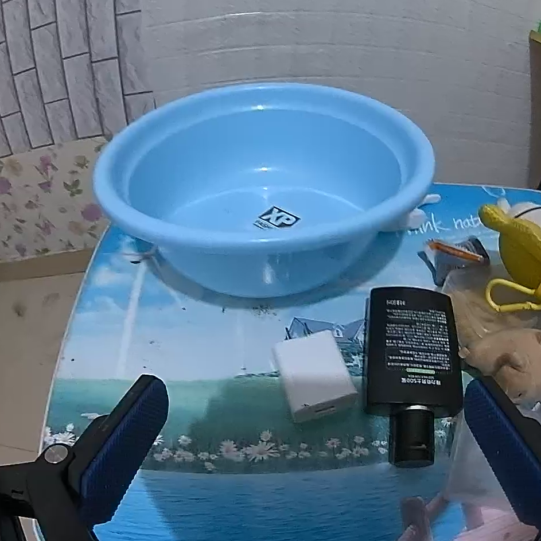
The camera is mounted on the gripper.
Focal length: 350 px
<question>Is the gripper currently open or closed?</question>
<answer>The gripper is open.</answer>
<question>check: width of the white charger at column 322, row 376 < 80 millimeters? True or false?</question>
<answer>True.</answer>
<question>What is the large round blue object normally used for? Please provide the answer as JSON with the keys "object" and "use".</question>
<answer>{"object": "basin", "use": "holding water for washing"}</answer>
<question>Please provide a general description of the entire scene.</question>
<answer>A table with a printed landscape of sky, grass and daisies holds a light blue basin, a white block-shaped item, a black bottle and several assorted items along its right side. Two gripper fingers with blue pads extend into view from the lower corners. Behind the table are a pale brick-patterned wall and a section with a floral pattern.</answer>
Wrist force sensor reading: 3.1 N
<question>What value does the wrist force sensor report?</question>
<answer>The wrist force sensor reports 3.1 N.</answer>
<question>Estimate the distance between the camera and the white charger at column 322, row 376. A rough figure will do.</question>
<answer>193 millimeters.</answer>
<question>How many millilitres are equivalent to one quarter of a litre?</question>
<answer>250 millilitres</answer>
